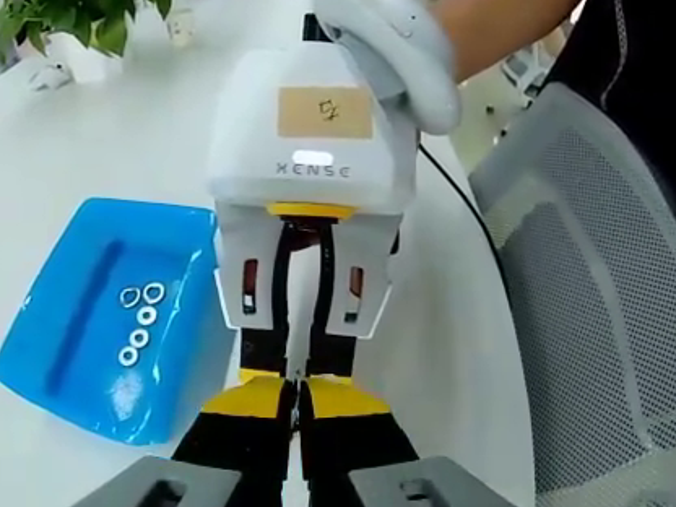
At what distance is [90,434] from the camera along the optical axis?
0.162 meters

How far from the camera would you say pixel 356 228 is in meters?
0.155

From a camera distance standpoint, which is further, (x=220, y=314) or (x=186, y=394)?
(x=220, y=314)

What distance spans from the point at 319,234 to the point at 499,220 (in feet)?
0.928

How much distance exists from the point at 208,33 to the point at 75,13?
0.416m

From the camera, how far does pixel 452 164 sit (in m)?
0.398

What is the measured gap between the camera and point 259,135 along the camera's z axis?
0.279 feet

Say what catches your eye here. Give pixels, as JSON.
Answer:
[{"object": "tweezers", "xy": [294, 356]}]

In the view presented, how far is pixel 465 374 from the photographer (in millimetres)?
234

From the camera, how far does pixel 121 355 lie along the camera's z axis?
0.659 feet

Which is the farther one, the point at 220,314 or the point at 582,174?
the point at 582,174

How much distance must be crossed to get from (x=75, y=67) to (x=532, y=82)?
7.036 feet

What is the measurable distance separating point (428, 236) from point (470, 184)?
0.119 metres

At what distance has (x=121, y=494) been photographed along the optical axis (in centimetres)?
4.2

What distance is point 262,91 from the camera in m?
0.086

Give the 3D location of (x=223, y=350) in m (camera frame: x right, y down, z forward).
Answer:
(-0.078, 0.069, 0.224)

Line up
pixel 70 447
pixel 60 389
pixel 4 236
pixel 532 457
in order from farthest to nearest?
1. pixel 4 236
2. pixel 532 457
3. pixel 60 389
4. pixel 70 447

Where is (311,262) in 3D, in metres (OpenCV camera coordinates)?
(-0.022, 0.007, 0.283)
